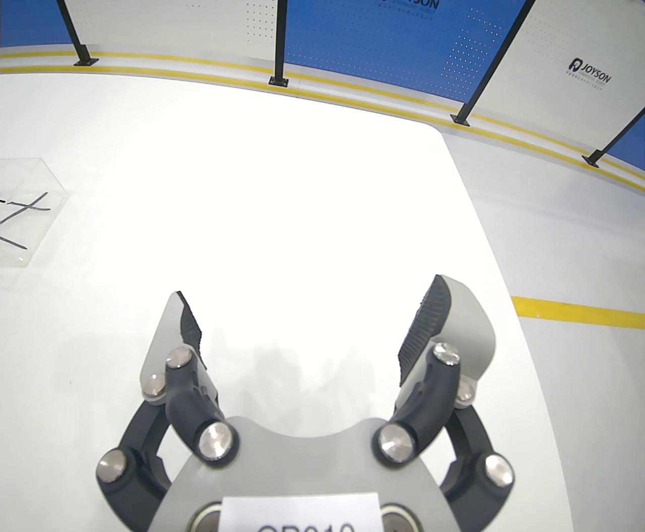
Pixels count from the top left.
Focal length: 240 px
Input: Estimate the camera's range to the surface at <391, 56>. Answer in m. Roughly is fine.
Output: 1.6
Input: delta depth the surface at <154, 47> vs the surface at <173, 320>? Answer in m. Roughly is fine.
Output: 1.3
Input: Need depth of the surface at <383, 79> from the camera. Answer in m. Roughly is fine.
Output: 1.8
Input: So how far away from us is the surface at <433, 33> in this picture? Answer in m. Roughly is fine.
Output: 1.5
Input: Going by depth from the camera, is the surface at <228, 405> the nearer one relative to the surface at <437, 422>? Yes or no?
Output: No
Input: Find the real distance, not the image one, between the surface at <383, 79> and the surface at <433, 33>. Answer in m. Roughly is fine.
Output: 0.4
